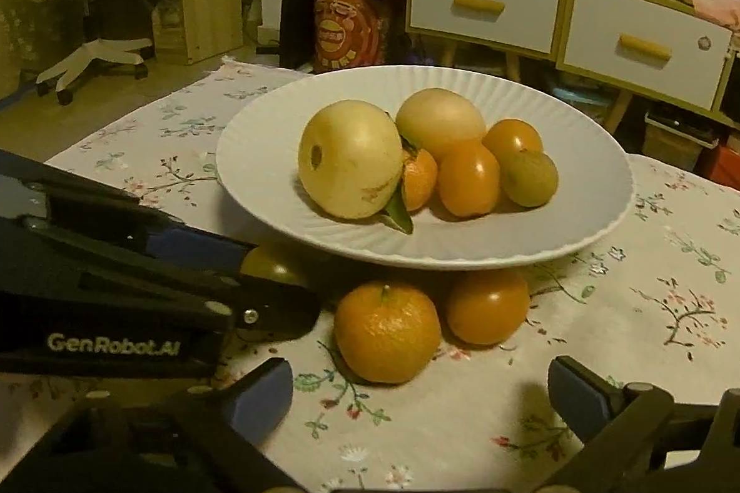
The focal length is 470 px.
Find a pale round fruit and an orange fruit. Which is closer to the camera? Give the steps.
Pale round fruit: pixel (352, 146), depth ≈ 17.9 cm
Orange fruit: pixel (386, 327), depth ≈ 15.2 cm
Compare the depths: 15.2 < 17.9
Answer: orange fruit
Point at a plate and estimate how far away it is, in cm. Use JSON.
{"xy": [258, 146], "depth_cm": 22.8}
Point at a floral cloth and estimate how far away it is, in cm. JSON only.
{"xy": [710, 293], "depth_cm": 20.7}
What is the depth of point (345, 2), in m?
1.157
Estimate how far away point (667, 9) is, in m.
0.787
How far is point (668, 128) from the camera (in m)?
0.948
